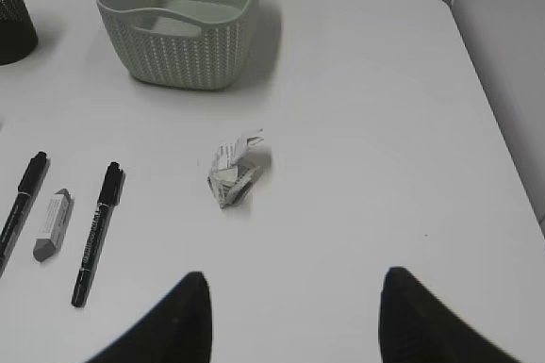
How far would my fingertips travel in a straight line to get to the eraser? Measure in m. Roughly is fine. 0.31 m.
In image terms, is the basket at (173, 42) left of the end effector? Yes.
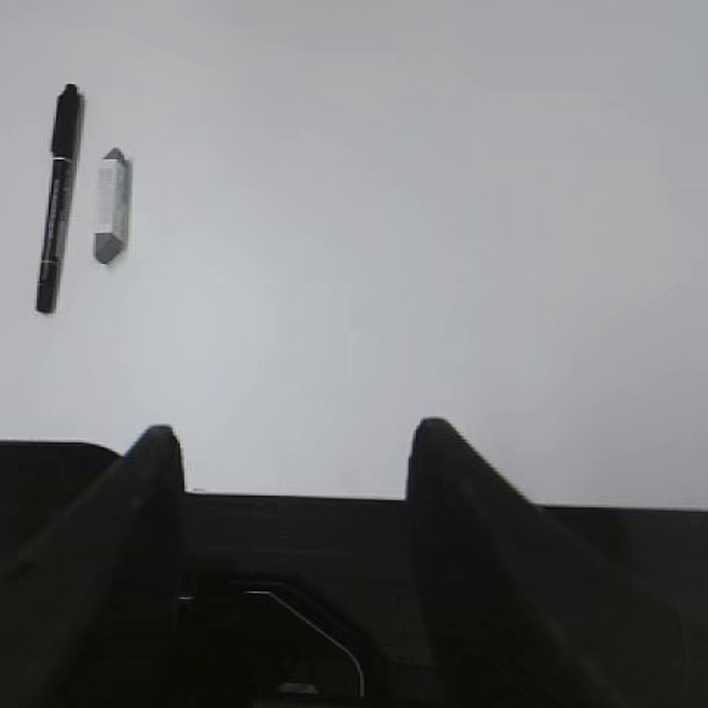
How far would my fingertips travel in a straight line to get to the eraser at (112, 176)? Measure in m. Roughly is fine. 0.31 m.
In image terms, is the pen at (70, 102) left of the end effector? Yes.
